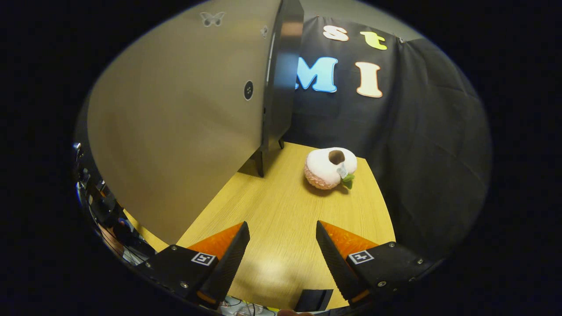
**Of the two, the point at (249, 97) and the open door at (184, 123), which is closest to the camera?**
open door at (184, 123)

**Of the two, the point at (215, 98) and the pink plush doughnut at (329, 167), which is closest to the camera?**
point at (215, 98)

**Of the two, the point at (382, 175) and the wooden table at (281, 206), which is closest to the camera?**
wooden table at (281, 206)

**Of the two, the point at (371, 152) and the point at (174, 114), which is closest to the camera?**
point at (174, 114)

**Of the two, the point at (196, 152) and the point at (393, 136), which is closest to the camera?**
point at (196, 152)

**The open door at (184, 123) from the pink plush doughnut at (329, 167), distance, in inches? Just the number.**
14

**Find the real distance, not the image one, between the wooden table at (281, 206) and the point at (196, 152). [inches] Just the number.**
11

